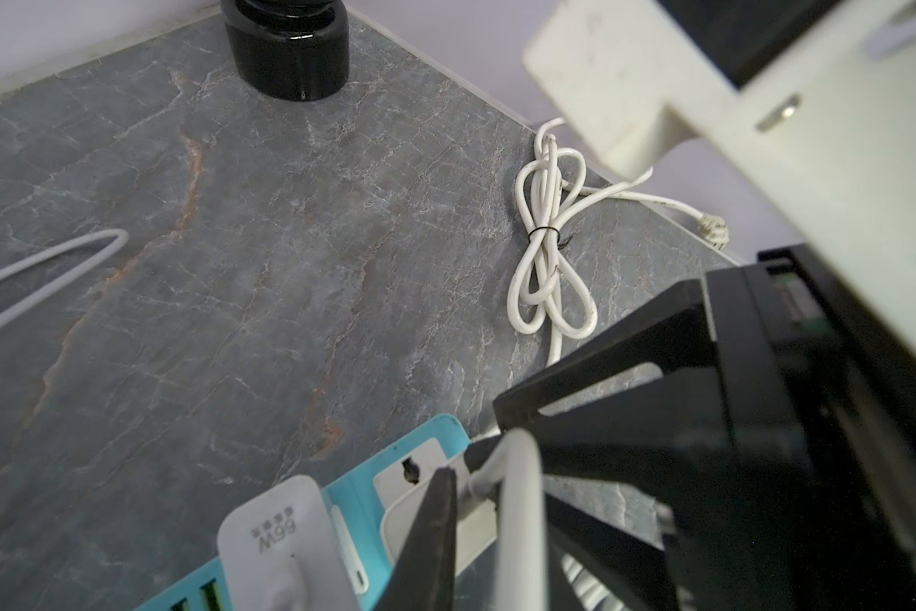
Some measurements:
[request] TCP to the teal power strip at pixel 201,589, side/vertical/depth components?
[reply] 10.1 centimeters to the left; 7.2 centimeters down; 1.2 centimeters forward
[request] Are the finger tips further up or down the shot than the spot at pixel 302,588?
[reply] up
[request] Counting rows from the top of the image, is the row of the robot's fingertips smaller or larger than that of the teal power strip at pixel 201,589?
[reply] smaller
